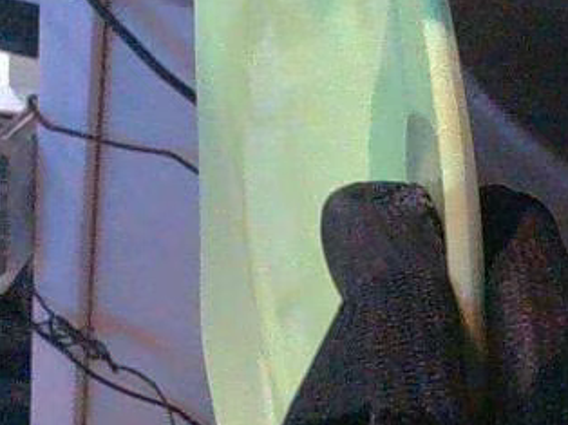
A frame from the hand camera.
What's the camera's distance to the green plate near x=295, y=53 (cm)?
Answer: 18.2 centimeters.
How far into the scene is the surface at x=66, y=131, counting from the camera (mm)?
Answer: 541 millimeters.
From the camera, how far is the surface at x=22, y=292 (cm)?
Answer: 59.3 centimeters.
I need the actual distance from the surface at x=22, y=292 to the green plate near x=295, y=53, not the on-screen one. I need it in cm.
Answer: 46.8 centimeters.
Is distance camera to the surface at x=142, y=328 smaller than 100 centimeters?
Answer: Yes.
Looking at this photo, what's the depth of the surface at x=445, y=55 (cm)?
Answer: 8.0 centimeters.
